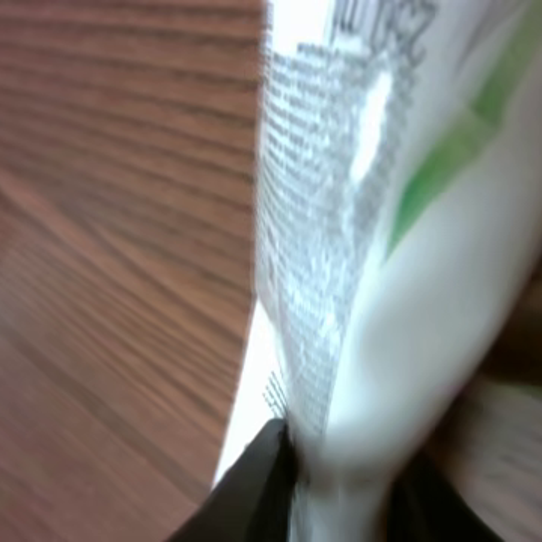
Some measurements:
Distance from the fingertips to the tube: 0.066 m.
